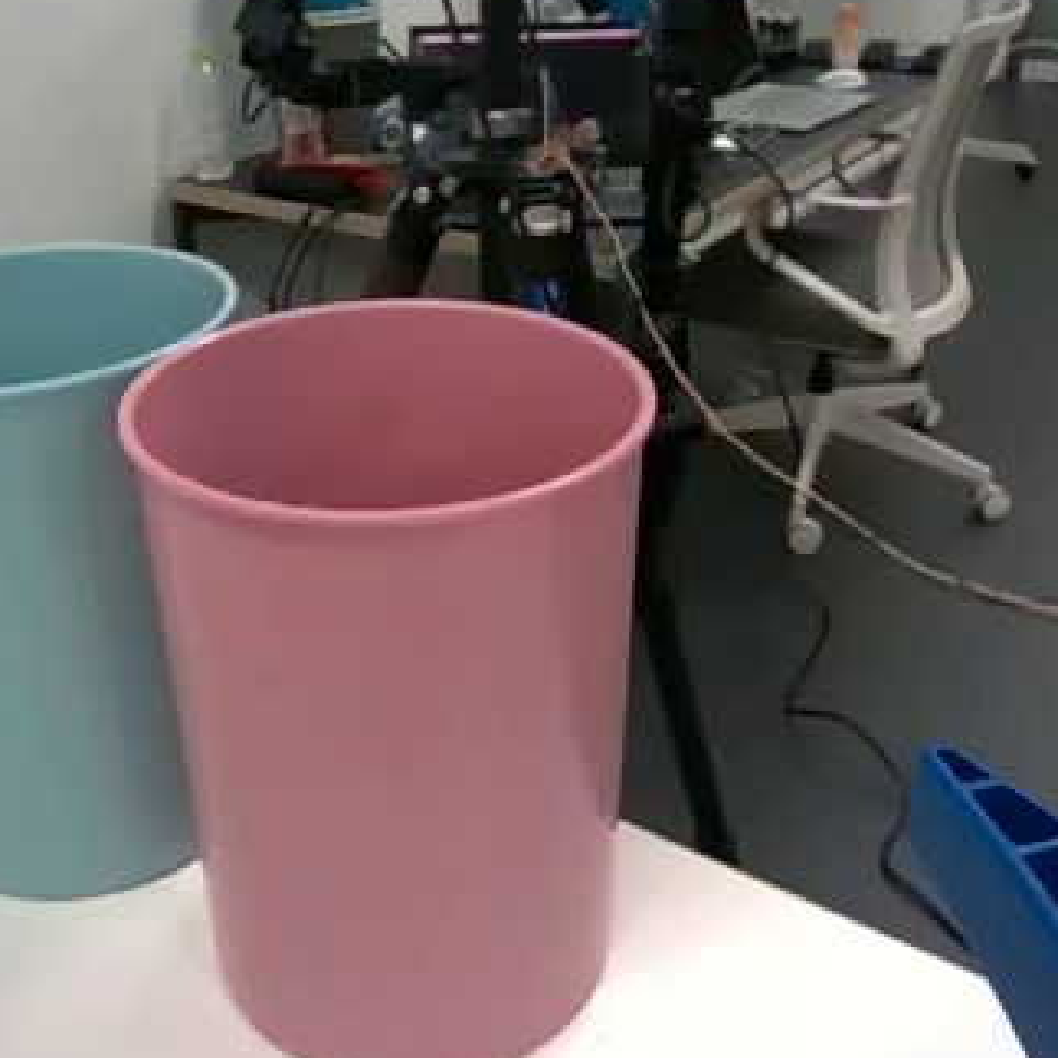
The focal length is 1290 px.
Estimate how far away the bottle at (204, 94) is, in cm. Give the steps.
Real size ≈ 20.9 cm
Endpoints: (204, 47), (204, 181)
Apparent size = 181 − 47 = 134 px
Distance = focal length × real size / apparent size = 1290 × 20.9 / 134 = 201.2 cm
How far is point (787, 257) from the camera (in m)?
2.33
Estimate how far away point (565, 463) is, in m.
0.46
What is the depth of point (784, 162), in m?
2.05
